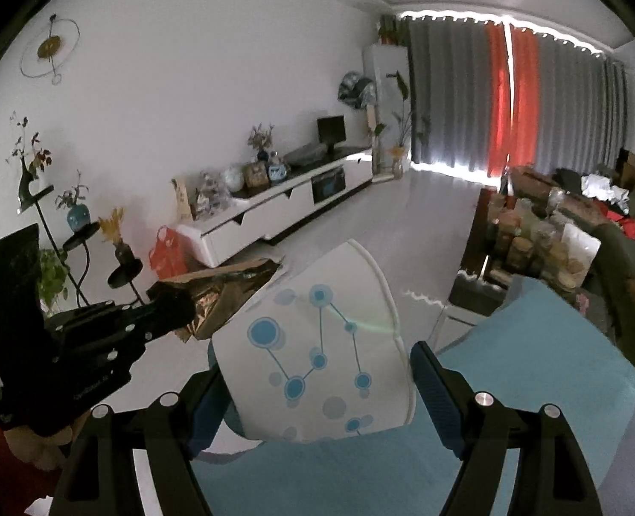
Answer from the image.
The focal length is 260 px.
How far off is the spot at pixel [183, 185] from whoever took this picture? I'd estimate 1.40 m.
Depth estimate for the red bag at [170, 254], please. It's 1.32 m away.
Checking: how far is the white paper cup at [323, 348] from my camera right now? 0.10 m, roughly.
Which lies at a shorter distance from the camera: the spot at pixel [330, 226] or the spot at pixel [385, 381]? The spot at pixel [385, 381] is closer to the camera.
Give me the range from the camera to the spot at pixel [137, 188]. Roughly 1.28 m from the viewpoint.
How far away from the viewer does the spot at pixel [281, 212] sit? Estimated at 1.83 m.
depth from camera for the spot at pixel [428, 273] The camera is 1.46 m from the spot at pixel [428, 273].
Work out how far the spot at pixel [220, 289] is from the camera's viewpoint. Estimated at 0.18 m.
